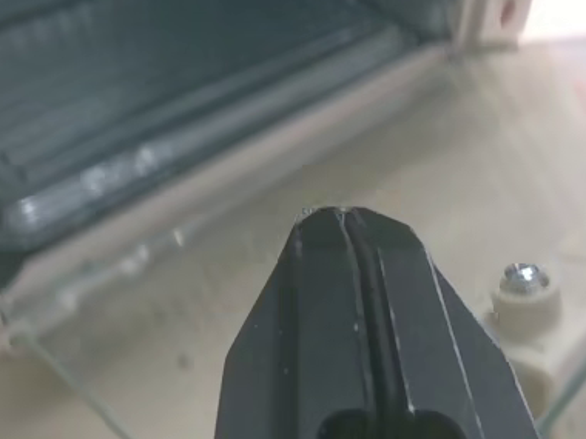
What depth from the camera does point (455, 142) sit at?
0.283 m

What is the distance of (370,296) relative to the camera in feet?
0.230

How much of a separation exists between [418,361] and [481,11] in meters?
0.282

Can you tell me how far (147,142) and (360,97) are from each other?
0.095 metres

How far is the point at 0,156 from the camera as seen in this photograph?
23.1 cm

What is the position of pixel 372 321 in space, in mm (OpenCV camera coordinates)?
(9, 11, 67)

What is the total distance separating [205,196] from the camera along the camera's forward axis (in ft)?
0.738

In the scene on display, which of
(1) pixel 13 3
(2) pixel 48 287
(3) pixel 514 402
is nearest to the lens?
(3) pixel 514 402

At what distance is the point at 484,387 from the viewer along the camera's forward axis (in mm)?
63

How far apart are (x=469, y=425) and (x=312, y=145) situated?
203 millimetres

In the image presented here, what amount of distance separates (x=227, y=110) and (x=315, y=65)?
5.7 centimetres

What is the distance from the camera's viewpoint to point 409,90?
293mm

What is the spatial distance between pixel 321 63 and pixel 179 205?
0.366 ft

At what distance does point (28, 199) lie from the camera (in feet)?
0.696

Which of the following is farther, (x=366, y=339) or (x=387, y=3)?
(x=387, y=3)

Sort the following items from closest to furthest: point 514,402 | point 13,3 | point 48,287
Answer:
point 514,402 < point 48,287 < point 13,3

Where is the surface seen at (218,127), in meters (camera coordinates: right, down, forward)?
(-0.030, -0.037, 0.244)

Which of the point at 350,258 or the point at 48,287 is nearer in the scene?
the point at 350,258

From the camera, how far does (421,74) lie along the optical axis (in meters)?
0.296

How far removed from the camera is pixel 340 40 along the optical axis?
306mm

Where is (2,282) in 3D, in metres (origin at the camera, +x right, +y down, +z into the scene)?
(-0.088, 0.019, 0.185)

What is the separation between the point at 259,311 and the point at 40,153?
0.188 metres
